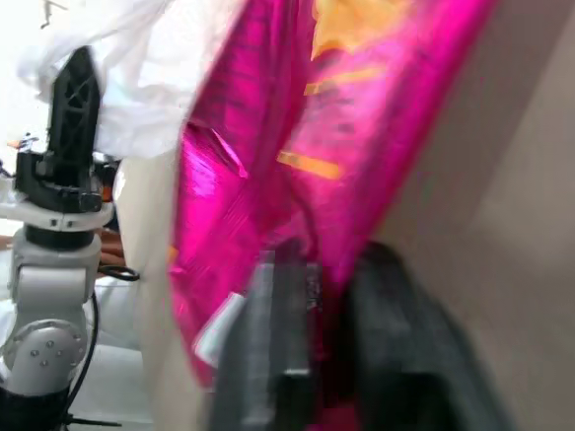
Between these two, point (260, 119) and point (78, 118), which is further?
point (78, 118)

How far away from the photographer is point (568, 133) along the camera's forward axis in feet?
0.26

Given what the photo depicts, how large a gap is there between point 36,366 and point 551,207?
344 mm

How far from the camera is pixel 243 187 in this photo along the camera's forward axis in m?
0.17

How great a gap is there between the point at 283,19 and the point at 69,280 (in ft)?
0.76

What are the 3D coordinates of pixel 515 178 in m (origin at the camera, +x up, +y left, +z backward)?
(0.008, -0.051, -0.086)

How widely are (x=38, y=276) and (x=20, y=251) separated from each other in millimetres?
22

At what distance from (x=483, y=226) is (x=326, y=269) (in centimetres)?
4.2

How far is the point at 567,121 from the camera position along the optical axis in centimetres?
8.0

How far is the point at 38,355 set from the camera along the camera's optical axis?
0.946 ft

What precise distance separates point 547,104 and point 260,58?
0.412 feet

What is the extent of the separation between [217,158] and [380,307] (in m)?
0.14

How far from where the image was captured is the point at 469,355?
6.3cm

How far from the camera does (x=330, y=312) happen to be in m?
0.07

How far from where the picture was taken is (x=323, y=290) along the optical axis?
0.238ft

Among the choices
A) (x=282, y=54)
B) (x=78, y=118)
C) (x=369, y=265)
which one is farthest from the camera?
(x=78, y=118)

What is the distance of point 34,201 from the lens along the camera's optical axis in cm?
25.3

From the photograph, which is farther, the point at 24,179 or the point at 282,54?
the point at 24,179

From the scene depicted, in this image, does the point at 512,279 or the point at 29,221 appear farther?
the point at 29,221

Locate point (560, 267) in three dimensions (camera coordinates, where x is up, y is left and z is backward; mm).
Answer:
(-10, -55, -77)

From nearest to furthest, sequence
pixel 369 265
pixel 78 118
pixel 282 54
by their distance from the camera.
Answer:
pixel 369 265
pixel 282 54
pixel 78 118

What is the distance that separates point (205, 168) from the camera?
193 mm

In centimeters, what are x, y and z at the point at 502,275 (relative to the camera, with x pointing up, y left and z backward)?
(-1.3, -4.7, -8.5)
